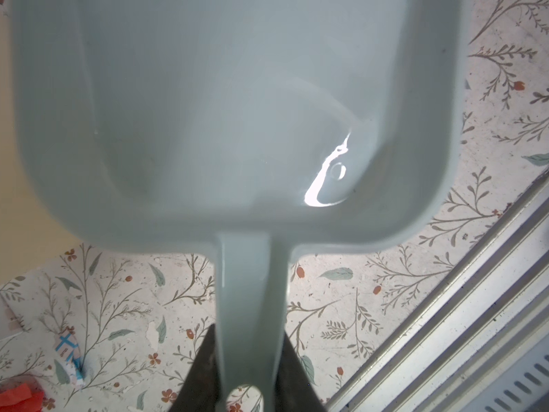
Q: Work out how far pixel 63,261 is from the camera's viewpoint. Answer in centimetres. Number only.
A: 22.4
Q: How much distance separates the camera from pixel 254,77 (centimetres)? Number only.
A: 7.4
Q: Pixel 373,376 closer than pixel 277,66?
A: no
Q: For this image, determine the depth of pixel 288,330. Answer in centimetres. Number only.
A: 23.5
Q: At what distance from the camera does pixel 396,314 appear (centimetres)? Number only.
A: 23.2
Q: what is distance of pixel 3,230 to the camera
Answer in centimetres. Number only.
A: 11.5
